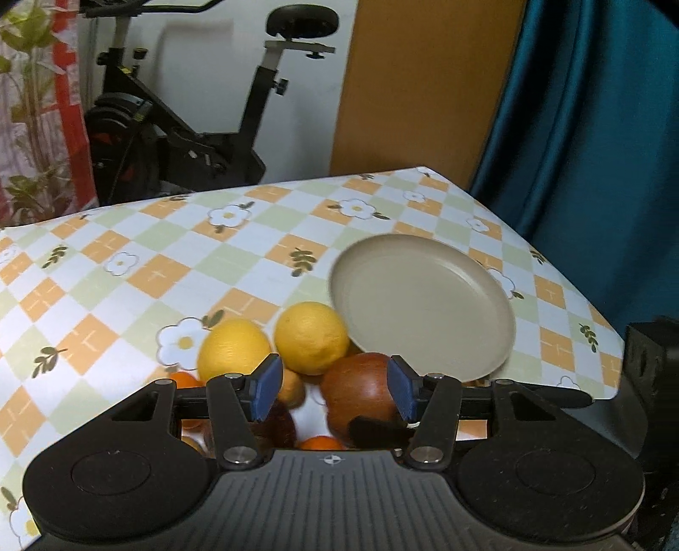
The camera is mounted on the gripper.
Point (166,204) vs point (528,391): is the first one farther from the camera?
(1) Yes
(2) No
1
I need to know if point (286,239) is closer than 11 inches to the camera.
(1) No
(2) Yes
1
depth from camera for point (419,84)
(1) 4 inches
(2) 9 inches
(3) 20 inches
3
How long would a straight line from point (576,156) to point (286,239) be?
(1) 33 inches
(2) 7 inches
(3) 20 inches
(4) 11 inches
3
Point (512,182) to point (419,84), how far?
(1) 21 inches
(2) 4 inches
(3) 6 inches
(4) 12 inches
4
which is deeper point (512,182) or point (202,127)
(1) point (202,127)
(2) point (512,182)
1
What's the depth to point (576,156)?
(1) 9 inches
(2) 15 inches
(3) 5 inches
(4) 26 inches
2
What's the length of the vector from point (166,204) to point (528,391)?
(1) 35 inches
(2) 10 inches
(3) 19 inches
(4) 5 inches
3
